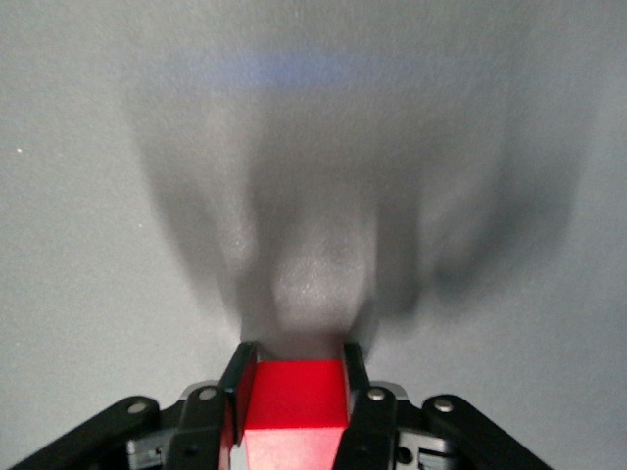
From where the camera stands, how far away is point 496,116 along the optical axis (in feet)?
0.366

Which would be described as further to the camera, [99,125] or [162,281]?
[162,281]

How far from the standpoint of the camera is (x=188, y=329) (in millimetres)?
151

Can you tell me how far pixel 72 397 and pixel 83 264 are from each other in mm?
74

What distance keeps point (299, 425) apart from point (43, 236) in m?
0.112

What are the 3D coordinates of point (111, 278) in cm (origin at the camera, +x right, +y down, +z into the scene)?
(-7.7, 1.6, 14.2)

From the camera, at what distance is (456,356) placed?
151mm

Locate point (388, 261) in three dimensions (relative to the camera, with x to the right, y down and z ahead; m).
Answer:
(0.026, 0.009, 0.134)

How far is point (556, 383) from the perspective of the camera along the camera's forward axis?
15.5cm

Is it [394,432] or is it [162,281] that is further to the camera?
[162,281]

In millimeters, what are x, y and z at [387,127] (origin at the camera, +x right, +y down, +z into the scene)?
(22, -33, 114)

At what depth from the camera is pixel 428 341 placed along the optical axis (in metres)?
0.149

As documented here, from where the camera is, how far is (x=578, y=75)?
10.6 cm

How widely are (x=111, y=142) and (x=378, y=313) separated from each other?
11.0cm

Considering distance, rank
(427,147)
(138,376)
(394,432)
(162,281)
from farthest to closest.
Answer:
(138,376) → (162,281) → (427,147) → (394,432)

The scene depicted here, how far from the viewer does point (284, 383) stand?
0.452 ft

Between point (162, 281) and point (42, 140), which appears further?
point (162, 281)

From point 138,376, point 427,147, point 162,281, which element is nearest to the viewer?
point 427,147

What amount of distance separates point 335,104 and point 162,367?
129 millimetres

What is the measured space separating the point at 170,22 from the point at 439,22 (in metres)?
0.074

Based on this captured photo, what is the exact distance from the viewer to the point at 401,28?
103 millimetres

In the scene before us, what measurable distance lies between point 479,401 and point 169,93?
0.552 feet

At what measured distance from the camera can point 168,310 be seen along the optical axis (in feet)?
0.484
